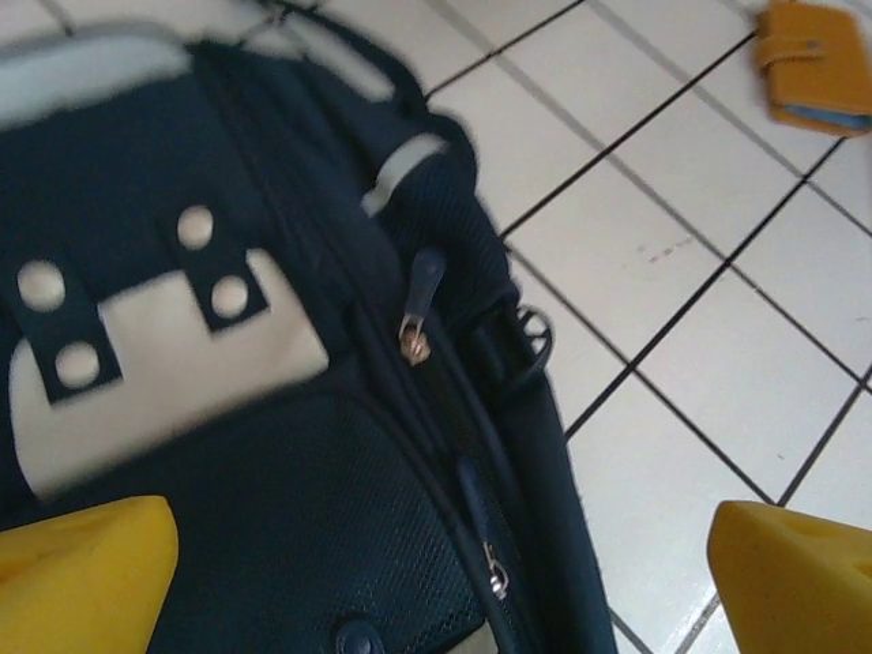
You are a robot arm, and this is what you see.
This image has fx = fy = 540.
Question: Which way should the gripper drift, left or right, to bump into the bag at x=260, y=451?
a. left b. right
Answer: a. left

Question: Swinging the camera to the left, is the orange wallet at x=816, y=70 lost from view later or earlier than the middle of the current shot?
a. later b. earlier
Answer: b. earlier

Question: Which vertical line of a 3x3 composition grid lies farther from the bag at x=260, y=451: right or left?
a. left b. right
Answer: b. right

